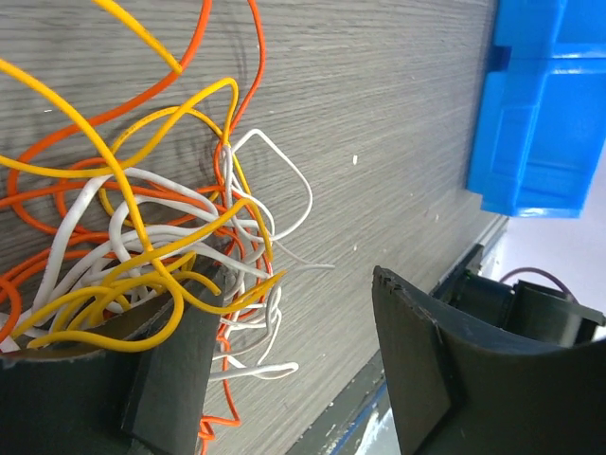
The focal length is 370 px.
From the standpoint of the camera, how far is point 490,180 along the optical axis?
1.294 ft

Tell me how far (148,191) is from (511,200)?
37.4 centimetres

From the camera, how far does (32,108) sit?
0.094 metres

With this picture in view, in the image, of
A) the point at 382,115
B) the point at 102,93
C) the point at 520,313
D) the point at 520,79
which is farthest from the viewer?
the point at 520,313

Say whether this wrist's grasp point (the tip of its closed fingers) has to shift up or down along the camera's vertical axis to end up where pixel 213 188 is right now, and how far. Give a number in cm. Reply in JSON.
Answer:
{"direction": "up", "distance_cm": 3.4}

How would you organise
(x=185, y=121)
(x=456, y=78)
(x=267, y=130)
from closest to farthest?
(x=185, y=121)
(x=267, y=130)
(x=456, y=78)

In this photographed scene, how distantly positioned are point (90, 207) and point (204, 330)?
5.2 centimetres

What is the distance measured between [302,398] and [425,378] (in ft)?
0.600

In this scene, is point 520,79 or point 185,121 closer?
point 185,121

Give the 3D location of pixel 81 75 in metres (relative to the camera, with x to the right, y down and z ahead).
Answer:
(-0.061, -0.042, 0.100)

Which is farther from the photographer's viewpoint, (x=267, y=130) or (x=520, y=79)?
(x=520, y=79)

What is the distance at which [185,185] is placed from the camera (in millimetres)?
135

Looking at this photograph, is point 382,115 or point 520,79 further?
point 520,79

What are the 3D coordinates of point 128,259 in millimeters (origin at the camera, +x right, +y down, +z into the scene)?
(-49, 8, 104)

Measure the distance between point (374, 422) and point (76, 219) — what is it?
36.9cm

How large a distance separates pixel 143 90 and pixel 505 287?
0.462 m

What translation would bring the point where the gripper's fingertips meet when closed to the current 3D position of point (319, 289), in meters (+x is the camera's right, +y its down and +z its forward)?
(0.013, 0.019, 0.081)

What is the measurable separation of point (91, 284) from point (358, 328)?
8.80 inches

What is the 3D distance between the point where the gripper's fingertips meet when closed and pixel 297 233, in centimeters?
5.0

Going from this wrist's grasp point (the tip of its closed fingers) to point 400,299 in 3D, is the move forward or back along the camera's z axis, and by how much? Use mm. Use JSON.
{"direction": "back", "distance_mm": 40}

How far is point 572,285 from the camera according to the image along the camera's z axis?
0.693m

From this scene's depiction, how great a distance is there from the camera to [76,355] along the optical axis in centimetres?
5.9

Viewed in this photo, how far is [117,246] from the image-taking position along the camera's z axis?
103 millimetres

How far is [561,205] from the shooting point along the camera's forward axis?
1.263ft

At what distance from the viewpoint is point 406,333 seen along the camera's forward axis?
0.338 feet

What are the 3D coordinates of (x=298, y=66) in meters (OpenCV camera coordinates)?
(-0.002, -0.072, 0.165)

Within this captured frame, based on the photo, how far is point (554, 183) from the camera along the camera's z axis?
0.449 meters
